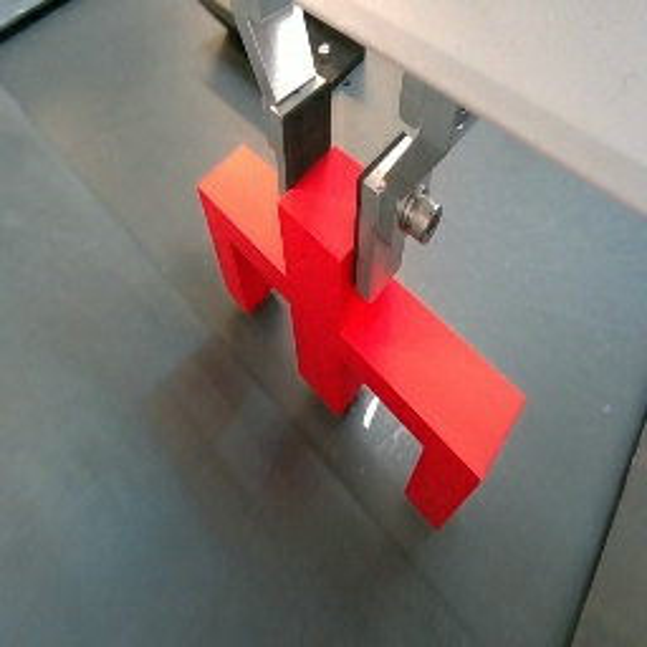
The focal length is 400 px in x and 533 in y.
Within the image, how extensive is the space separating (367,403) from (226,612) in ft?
0.359

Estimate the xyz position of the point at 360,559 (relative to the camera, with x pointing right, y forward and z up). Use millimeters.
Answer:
(20, 176, -80)

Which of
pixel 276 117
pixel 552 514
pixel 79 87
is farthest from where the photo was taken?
pixel 79 87

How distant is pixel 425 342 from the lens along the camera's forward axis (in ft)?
0.519

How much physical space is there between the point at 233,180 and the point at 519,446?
18.9 centimetres

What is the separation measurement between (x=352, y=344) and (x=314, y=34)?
11.11 inches

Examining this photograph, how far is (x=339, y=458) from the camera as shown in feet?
0.712

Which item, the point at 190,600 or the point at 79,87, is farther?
the point at 79,87

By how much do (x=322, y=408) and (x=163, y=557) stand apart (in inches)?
3.90

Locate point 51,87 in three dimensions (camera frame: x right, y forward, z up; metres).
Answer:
(-0.232, 0.342, 0.155)

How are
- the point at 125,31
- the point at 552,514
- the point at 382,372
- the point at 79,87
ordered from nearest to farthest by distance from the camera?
the point at 382,372 < the point at 552,514 < the point at 79,87 < the point at 125,31

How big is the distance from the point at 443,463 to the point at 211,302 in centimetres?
16.6

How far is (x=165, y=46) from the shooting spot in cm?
36.3

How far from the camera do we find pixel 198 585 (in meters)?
0.170

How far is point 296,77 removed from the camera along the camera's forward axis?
134 mm

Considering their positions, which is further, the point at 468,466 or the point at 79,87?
the point at 79,87

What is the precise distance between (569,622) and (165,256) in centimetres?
28.0

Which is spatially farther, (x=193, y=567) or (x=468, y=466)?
(x=193, y=567)

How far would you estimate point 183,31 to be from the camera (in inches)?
14.62

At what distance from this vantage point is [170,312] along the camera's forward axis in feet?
0.747

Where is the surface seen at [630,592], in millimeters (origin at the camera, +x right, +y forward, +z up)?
(140, 175, -90)

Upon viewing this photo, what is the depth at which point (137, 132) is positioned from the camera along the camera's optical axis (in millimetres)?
320

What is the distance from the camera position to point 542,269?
26.4cm
